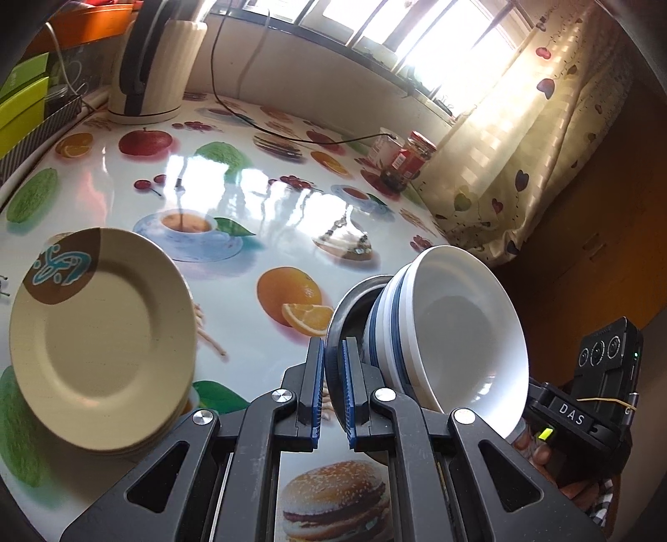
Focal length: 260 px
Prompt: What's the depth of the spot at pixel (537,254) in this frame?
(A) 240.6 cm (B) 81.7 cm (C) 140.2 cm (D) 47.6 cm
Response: B

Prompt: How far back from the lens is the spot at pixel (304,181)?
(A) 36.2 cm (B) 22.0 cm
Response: A

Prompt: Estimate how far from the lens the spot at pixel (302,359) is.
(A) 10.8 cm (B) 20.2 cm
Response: B

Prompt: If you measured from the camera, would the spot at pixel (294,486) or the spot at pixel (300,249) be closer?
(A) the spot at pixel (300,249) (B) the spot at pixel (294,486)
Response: B

